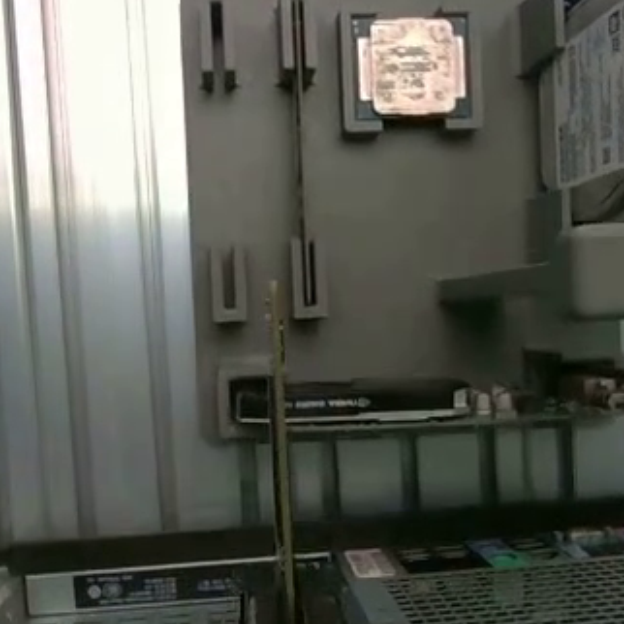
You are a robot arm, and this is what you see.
The width of the square silver processor at (409, 59) is 5 centimeters.
